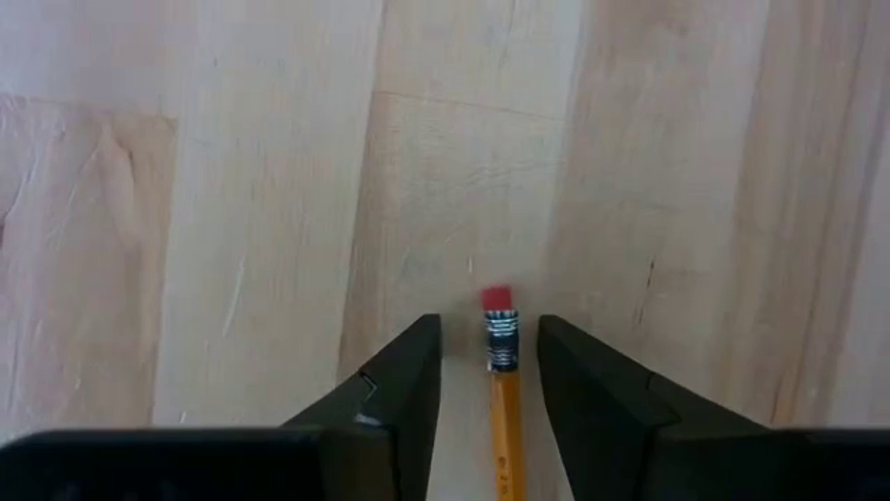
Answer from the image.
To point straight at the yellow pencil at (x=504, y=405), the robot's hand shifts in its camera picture down.
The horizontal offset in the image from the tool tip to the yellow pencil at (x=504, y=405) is 3 millimeters right.
